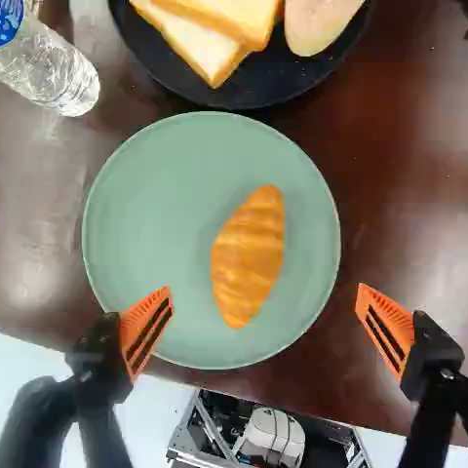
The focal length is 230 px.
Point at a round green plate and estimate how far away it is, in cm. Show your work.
Location: (162, 199)
Endpoints: (115, 153), (311, 324)
Size in pixels = √((311 − 115)² + (324 − 153)²) = 260 px
True size ≈ 25.5 cm
Depth = focal length × true size ÷ size in pixels = 230 × 25.5 ÷ 260 = 22.6 cm
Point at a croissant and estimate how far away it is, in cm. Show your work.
Location: (249, 246)
Endpoints: (244, 326), (249, 196)
Size in pixels = √((249 − 244)² + (326 − 196)²) = 130 px
True size ≈ 12.4 cm
Depth = focal length × true size ÷ size in pixels = 230 × 12.4 ÷ 130 = 21.9 cm
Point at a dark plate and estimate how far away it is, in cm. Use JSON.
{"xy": [272, 75], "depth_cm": 22.4}
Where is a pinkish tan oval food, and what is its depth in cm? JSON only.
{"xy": [314, 21], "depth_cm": 18.4}
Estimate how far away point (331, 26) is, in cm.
19.0
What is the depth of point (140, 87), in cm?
23.2
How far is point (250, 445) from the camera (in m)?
0.634
